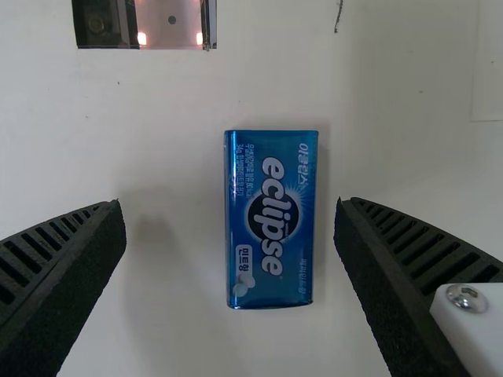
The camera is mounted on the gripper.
What's the blue box at 269,164's width?
A: 2.2 cm B: 3.7 cm C: 1.3 cm
B
How long is the blue box at 269,164 physically?
A: 3.6 cm B: 7.6 cm C: 34.7 cm D: 16.3 cm
B
